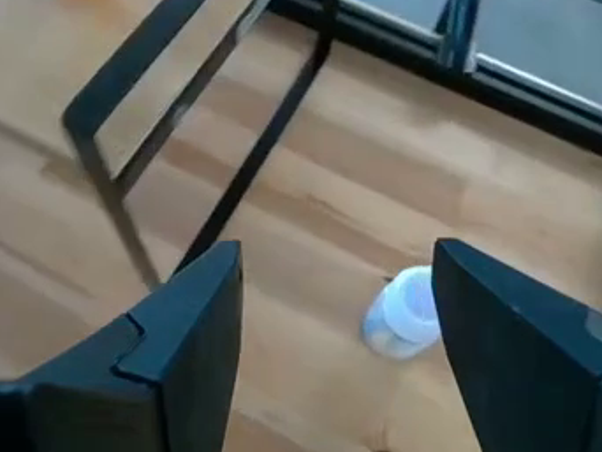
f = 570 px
Based on the wrist camera, what up or down move of the end effector aligns it with the small white-capped bottle at <402, 317>? A rough figure will do. Spell it out. Down four inches
how far the shelf leg at <245, 182> from gripper fingers
A rough figure will do. Spell it out. Nine inches
Tell me how far into the scene the small white-capped bottle at <402, 317> sits, measured from the camera. A rough figure will do. Spell it out. Ten inches
